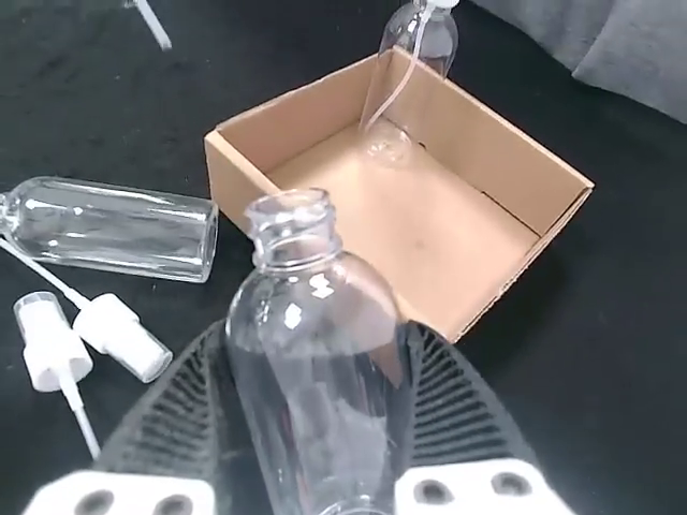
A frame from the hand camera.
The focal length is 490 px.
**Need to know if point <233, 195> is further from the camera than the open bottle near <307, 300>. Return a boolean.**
true

